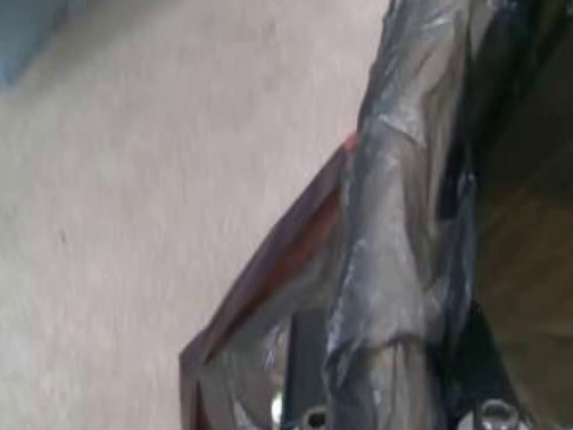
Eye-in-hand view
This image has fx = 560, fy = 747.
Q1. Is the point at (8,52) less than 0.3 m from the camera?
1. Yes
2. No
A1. 2

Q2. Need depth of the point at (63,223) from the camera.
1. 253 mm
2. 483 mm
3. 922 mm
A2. 2

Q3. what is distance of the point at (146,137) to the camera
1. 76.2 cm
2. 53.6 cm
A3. 2

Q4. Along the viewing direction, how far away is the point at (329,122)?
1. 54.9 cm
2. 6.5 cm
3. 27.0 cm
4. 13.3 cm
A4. 1

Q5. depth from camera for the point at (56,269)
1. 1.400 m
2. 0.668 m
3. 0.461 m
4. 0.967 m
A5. 3

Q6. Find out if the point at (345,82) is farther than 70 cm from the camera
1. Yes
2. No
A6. 2

